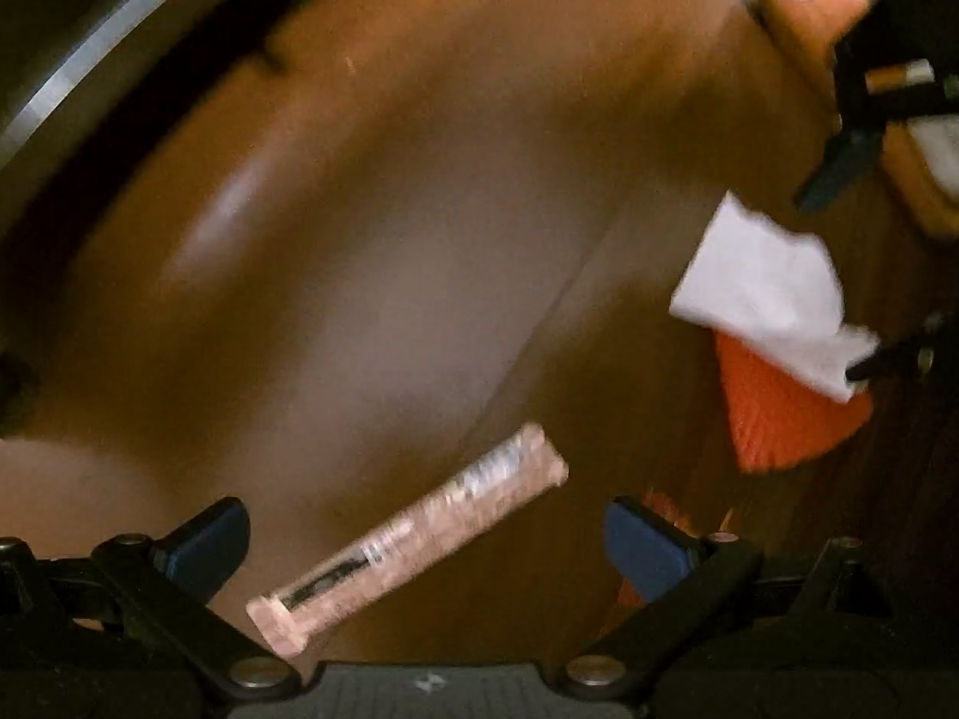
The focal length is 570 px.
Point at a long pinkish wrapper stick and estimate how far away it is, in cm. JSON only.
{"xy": [525, 465], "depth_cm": 26.7}
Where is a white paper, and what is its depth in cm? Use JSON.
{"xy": [759, 283], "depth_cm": 27.8}
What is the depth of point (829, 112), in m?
0.329
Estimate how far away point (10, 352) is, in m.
0.270
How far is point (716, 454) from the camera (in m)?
0.272
